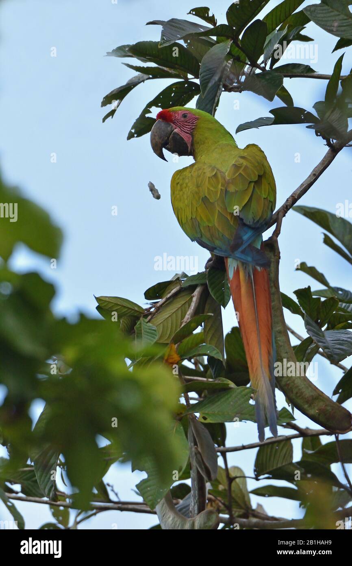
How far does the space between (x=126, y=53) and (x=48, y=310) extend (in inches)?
164

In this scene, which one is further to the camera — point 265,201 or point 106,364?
point 265,201

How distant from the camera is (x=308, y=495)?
4.67ft

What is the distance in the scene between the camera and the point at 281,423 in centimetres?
360

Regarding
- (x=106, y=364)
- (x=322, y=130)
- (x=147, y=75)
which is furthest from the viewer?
(x=147, y=75)

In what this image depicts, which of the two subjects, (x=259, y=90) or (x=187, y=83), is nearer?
(x=259, y=90)

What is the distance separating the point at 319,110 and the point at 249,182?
24.5 inches

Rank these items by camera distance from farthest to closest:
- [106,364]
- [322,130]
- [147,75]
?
[147,75] → [322,130] → [106,364]

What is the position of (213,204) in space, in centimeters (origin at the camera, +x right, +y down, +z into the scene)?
(17, -35, 468)

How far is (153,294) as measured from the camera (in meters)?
4.54

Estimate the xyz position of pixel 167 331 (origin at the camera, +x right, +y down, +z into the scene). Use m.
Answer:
(-0.03, 0.18, 3.82)

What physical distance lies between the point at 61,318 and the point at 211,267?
12.3 feet

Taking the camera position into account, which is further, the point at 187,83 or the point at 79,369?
the point at 187,83

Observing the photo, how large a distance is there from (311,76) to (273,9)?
0.33 m

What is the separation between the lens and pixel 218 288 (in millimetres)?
4105

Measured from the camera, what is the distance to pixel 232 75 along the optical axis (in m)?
4.57

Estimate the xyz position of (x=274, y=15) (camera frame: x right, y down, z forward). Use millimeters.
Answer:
(418, -1130, 4457)

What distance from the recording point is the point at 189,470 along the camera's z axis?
15.2 feet

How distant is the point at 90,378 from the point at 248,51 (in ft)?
12.0

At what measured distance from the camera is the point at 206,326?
3.95 metres

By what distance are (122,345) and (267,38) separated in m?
4.04

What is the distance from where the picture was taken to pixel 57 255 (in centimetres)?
63

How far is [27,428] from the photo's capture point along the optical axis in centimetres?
71
